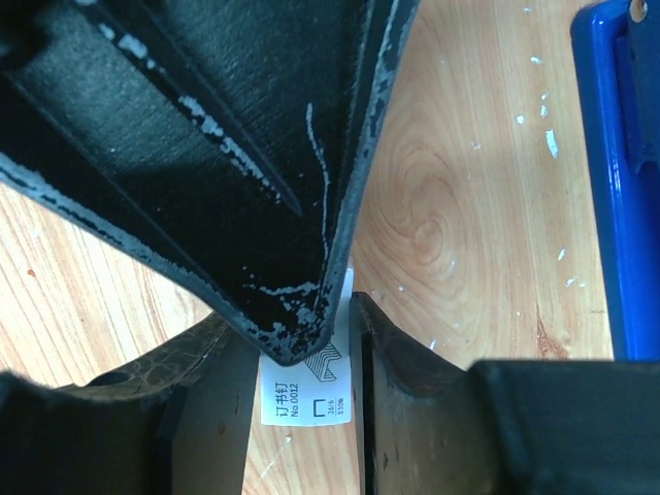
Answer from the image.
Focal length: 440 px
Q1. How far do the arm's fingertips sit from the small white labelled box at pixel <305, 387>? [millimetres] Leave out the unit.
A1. 29

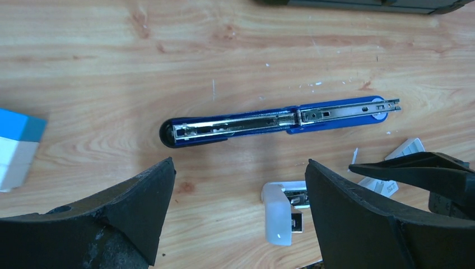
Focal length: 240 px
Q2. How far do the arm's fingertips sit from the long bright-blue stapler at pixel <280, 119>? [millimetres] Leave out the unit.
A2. 116

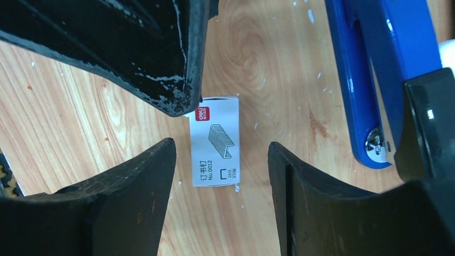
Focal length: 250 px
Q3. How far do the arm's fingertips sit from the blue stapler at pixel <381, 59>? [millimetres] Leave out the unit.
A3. 100

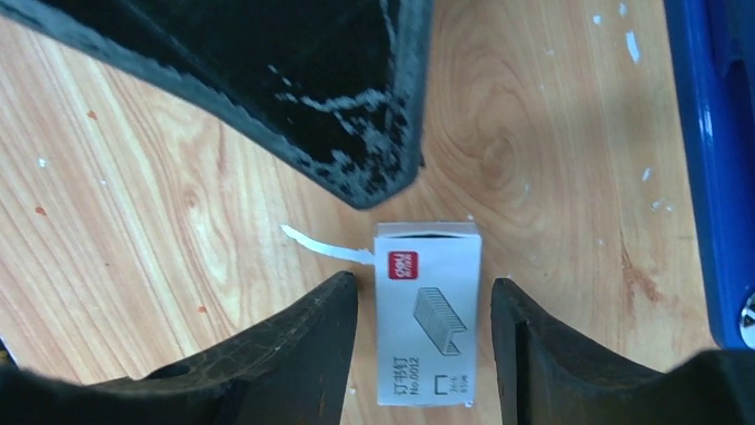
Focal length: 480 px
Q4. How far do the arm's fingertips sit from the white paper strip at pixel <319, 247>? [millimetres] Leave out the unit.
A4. 34

